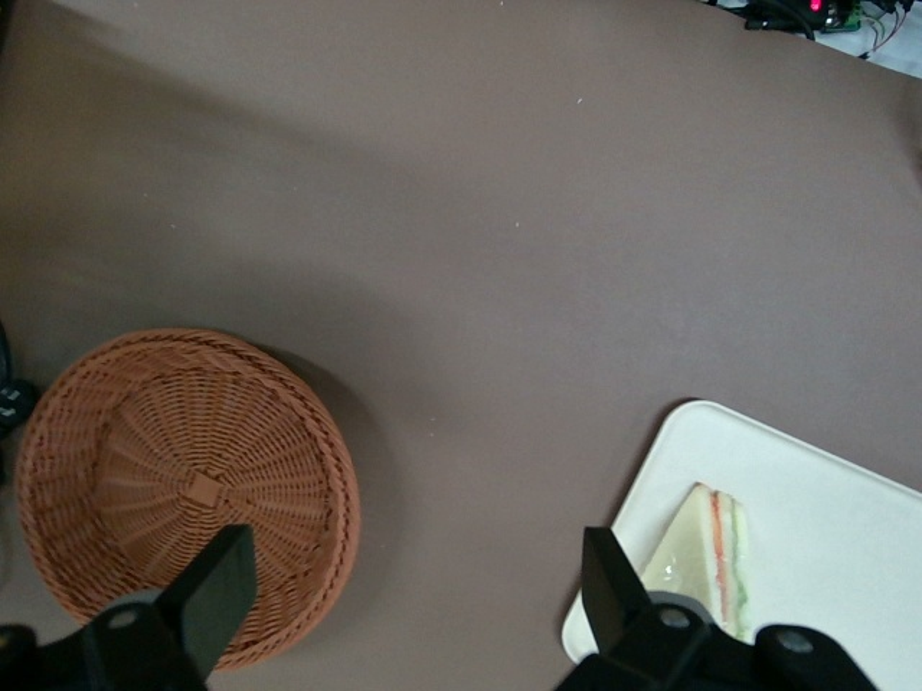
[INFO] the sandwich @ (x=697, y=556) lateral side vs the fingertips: Right.
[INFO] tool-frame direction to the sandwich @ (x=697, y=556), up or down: Down.
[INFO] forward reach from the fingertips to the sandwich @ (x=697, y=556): 10.4in.
